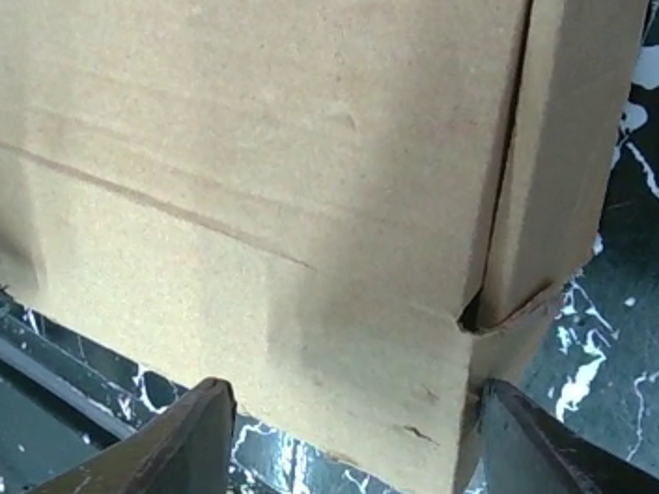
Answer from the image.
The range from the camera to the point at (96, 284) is 18.9 cm.
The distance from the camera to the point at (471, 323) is 12.8 cm.
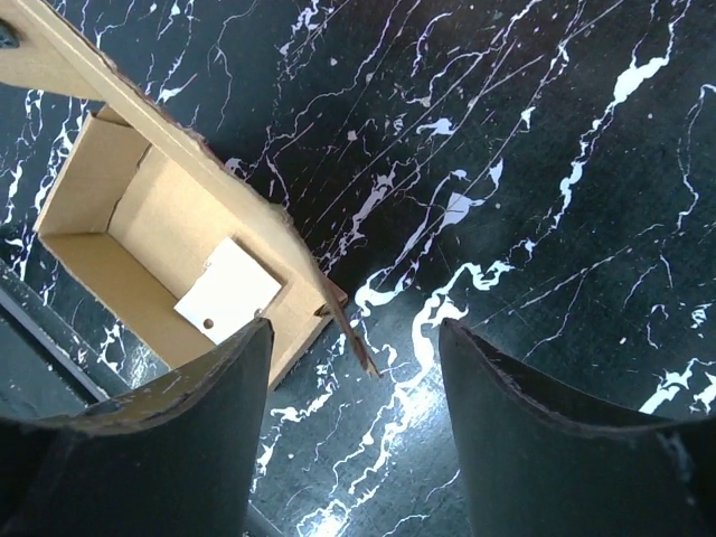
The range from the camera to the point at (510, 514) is 8.1 cm.
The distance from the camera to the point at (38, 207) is 37.0 cm.
